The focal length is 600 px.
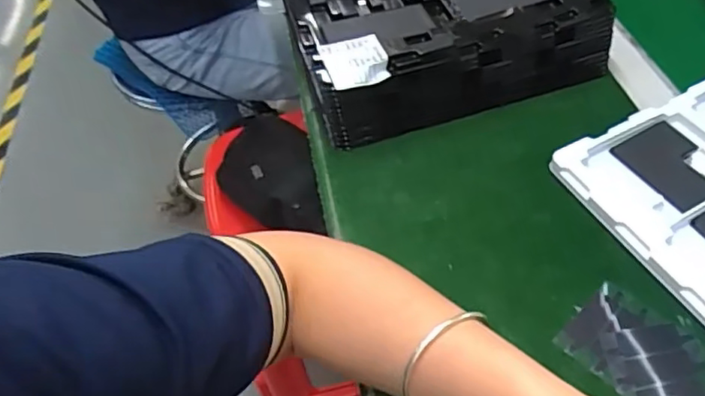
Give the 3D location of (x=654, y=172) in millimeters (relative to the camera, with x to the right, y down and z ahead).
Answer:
(256, -21, 470)

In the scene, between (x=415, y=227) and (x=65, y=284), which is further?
(x=415, y=227)

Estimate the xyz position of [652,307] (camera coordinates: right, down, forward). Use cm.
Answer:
(21.2, 7.9, 39.3)

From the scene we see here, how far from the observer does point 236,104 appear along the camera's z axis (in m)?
1.17

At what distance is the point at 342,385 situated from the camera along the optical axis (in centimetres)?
102.2

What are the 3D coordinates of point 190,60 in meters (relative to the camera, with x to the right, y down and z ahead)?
(-0.264, -0.237, 1.114)

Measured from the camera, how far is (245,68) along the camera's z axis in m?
1.11

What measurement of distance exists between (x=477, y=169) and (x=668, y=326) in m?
0.20

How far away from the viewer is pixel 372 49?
1.712 feet

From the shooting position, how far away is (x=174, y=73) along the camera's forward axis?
1121 millimetres

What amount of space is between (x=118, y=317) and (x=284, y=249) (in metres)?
0.12

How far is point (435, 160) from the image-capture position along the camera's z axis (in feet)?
1.71

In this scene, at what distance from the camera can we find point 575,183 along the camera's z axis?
469mm

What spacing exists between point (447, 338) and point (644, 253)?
188mm

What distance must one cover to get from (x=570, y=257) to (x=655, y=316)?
0.07 m

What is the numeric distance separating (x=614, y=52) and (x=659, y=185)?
0.577 ft

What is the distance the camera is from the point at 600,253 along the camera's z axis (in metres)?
0.43

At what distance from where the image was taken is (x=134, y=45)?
1095 mm

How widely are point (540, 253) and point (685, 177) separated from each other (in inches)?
5.96
